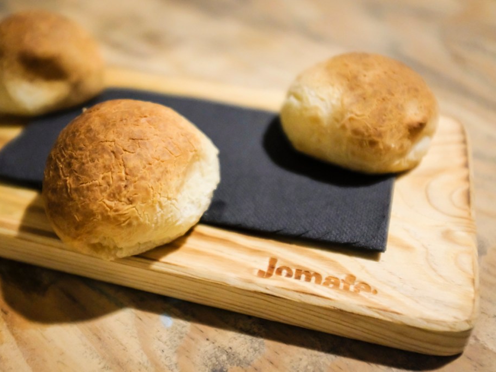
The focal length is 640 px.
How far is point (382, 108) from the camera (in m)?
0.304
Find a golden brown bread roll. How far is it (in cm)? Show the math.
Pixel: (127, 178)
Edges: (46, 210), (213, 144)
Apparent span = √((213 - 46)² + (210 - 144)²) = 180 px
Actual span ≈ 7.9 cm
Depth = focal length × actual span / apparent span = 640 × 7.9 / 180 = 28.1 cm
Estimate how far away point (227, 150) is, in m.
0.344
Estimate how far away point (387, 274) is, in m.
0.281
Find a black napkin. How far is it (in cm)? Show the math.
Pixel: (245, 175)
Edges: (27, 128), (387, 209)
Apparent span = √((387 - 27)² + (209 - 128)²) = 369 px
Actual span ≈ 18.6 cm
Depth = focal length × actual span / apparent span = 640 × 18.6 / 369 = 32.3 cm
